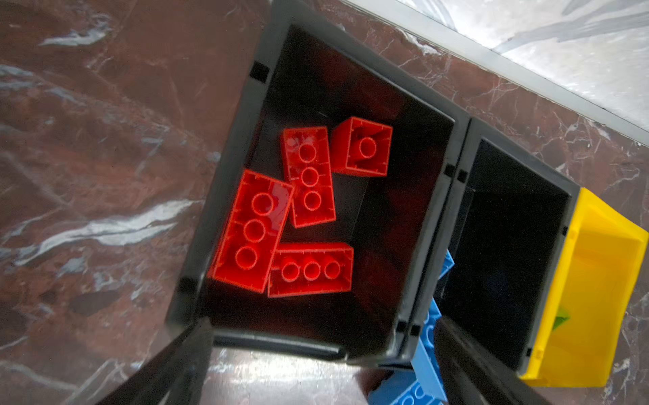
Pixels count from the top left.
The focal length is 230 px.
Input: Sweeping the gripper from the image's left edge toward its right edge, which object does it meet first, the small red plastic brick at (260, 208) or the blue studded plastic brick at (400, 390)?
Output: the small red plastic brick
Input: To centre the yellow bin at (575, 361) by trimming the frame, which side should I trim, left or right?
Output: left
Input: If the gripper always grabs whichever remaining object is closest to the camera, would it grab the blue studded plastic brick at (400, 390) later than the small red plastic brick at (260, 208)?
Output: yes
